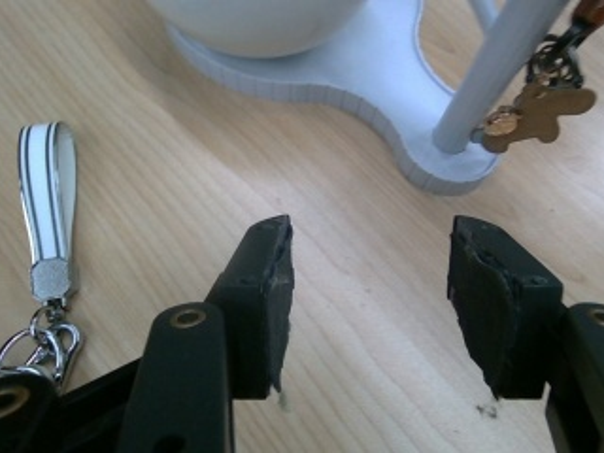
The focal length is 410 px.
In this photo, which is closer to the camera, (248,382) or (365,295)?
(248,382)

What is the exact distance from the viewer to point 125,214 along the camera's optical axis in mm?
213

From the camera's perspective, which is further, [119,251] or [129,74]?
[129,74]

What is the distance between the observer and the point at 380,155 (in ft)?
0.752

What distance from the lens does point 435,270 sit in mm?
205

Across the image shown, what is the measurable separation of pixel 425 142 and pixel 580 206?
0.322ft

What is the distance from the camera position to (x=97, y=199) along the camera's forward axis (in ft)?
0.706

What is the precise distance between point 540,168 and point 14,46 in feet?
1.029

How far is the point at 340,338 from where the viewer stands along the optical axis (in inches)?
7.54

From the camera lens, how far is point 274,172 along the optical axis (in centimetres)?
22.4

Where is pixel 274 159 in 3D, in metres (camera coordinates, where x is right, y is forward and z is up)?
(-0.014, 0.227, 0.037)

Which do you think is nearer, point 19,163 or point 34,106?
point 19,163

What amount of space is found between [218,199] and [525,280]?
17.1 centimetres

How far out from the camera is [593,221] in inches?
8.55

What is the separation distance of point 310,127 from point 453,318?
0.129 metres

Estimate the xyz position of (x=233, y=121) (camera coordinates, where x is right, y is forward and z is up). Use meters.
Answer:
(-0.038, 0.235, 0.059)

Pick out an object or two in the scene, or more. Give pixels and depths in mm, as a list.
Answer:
- white striped strap (46, 195): 198 mm
- brass figure-shaped charm (546, 104): 170 mm

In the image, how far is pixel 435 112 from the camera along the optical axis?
0.746 ft
